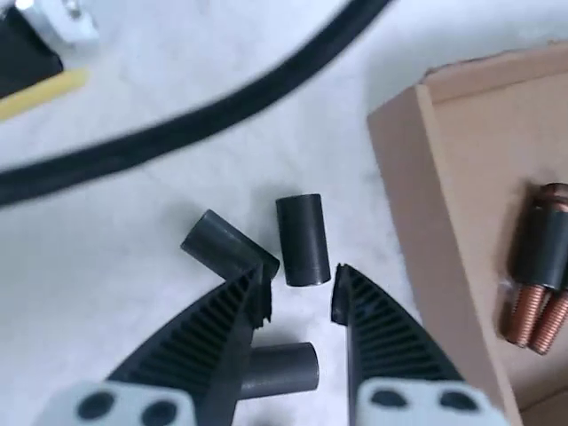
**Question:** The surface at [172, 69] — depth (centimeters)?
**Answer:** about 15.0 cm

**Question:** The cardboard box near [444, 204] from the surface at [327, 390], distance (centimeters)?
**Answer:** about 8.9 cm

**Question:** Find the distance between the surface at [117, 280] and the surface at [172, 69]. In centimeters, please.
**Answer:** about 8.0 cm

